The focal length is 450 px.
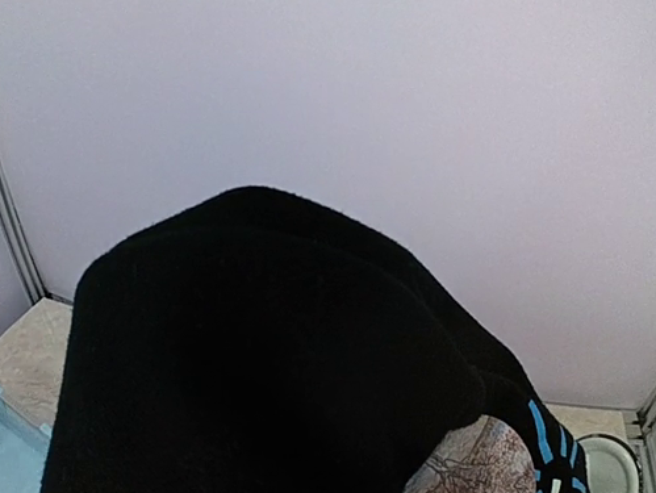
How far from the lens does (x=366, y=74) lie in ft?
1.50

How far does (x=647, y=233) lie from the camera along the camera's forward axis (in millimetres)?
444

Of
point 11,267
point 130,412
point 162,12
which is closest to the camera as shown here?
point 130,412

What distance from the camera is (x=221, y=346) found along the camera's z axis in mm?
70

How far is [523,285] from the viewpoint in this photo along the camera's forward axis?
52.6 centimetres

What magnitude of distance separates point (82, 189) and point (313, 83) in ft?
1.44

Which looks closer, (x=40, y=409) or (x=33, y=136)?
(x=40, y=409)

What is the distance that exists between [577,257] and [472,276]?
13.6 cm

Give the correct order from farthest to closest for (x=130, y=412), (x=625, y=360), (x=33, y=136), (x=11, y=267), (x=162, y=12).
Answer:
(x=11, y=267), (x=33, y=136), (x=625, y=360), (x=162, y=12), (x=130, y=412)

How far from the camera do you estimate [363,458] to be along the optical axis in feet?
0.23

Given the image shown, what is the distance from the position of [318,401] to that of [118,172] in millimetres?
645

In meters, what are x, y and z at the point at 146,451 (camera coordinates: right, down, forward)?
(-0.028, 0.032, 0.061)

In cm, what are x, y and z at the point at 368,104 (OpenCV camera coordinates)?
(4.5, -15.5, 47.4)

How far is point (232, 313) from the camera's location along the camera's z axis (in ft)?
0.24

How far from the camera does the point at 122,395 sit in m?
0.06

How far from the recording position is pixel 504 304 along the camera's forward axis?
546 mm

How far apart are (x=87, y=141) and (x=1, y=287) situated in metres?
0.42

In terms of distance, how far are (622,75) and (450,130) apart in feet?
0.67

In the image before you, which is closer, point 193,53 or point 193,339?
point 193,339

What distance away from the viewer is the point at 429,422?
3.08 inches

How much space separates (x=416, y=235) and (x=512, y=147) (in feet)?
0.52

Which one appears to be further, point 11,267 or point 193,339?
point 11,267

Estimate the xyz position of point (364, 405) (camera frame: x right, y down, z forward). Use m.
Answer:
(0.006, 0.027, 0.073)
